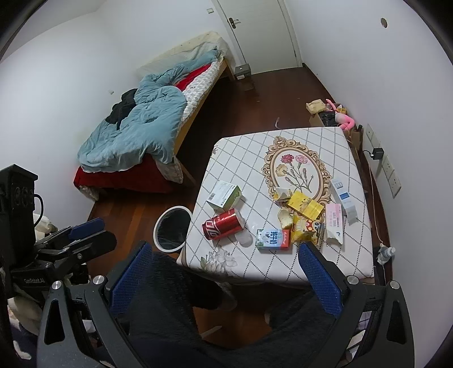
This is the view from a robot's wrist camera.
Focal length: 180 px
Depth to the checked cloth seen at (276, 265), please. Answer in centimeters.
41

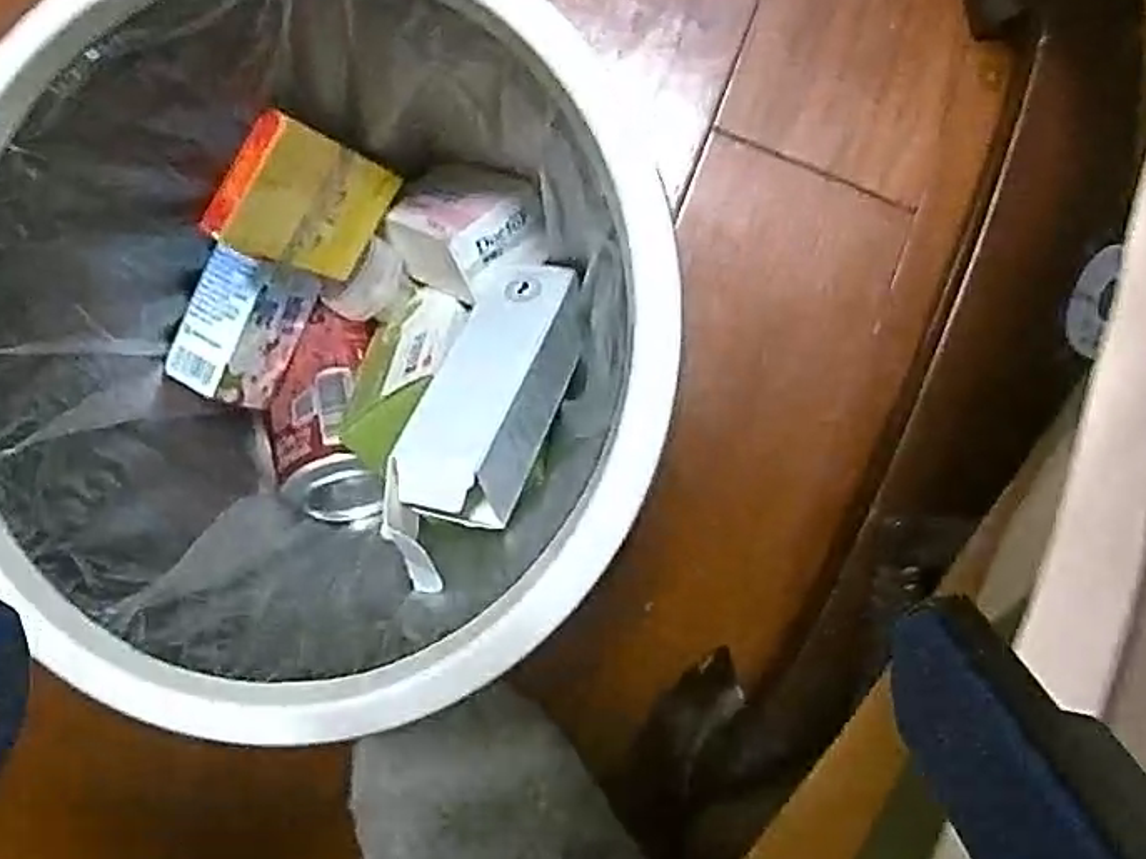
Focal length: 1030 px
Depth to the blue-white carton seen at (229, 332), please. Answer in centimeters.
45

